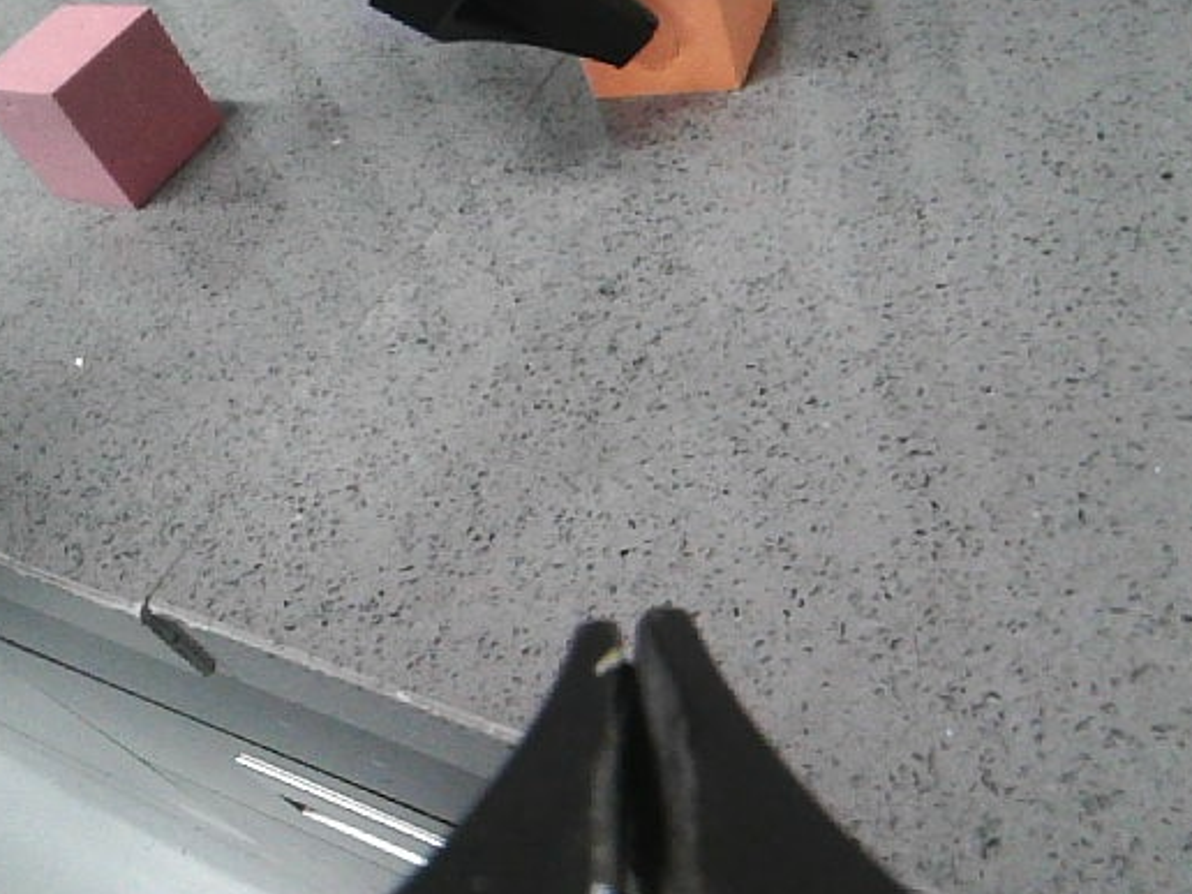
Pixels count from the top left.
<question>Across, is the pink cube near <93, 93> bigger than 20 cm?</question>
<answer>no</answer>
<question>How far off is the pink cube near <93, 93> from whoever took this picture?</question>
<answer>approx. 45.1 cm</answer>
